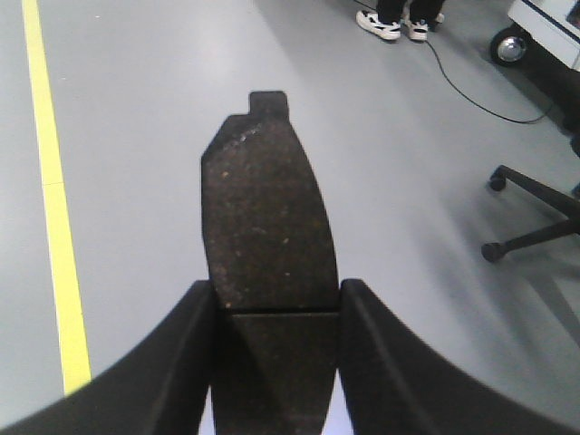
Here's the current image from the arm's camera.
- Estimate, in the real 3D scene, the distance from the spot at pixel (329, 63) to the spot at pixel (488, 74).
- 843 mm
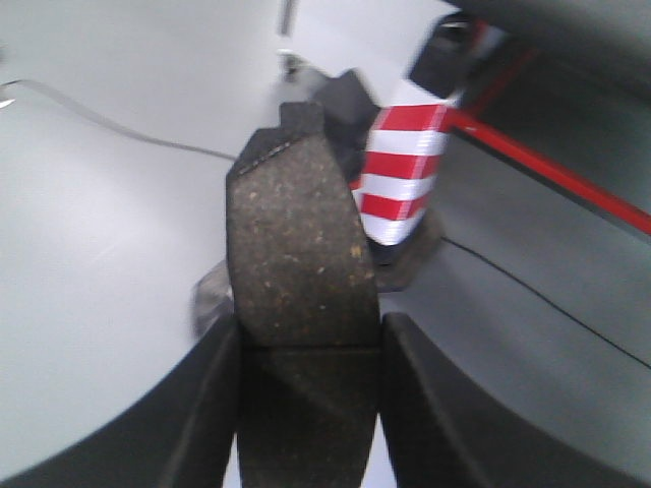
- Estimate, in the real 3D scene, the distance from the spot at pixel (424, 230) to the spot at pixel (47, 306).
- 1001 mm
